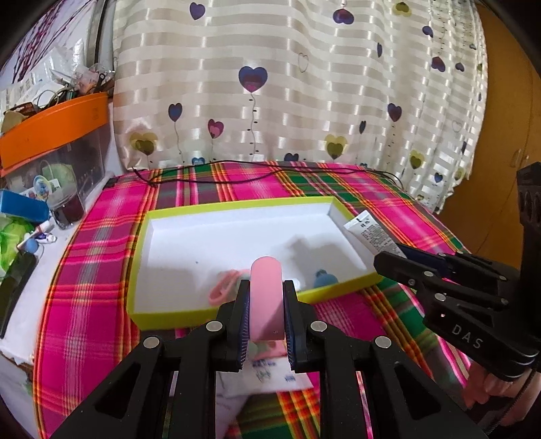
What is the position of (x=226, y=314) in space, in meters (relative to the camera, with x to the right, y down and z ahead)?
(-0.020, 0.039, 0.092)

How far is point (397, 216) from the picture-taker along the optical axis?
37.3 cm

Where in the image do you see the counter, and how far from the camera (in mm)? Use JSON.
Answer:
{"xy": [101, 270], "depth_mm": 198}

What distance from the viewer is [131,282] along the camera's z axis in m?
0.16

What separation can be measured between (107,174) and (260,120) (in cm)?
41.8

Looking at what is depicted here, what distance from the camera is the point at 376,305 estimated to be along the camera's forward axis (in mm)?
210

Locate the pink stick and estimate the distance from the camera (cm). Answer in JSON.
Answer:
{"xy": [265, 293], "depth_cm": 11.0}

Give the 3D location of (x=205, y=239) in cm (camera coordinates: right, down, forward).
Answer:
(-8.2, 1.0, 26.0)

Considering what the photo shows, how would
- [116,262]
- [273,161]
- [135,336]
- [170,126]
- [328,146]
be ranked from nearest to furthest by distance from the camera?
[135,336]
[116,262]
[170,126]
[273,161]
[328,146]

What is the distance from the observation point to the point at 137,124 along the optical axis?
33.5cm

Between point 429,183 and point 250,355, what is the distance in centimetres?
99.2

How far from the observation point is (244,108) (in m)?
0.43

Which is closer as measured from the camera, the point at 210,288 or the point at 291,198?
the point at 210,288

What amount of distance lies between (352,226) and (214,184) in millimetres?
291

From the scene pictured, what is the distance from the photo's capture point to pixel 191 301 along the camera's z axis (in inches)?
7.52

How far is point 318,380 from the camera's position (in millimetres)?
143

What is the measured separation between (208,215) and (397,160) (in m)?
0.68

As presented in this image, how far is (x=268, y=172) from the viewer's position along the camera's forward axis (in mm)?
450

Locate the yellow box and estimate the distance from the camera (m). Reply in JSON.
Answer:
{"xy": [236, 206], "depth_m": 0.281}

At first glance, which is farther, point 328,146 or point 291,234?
point 328,146
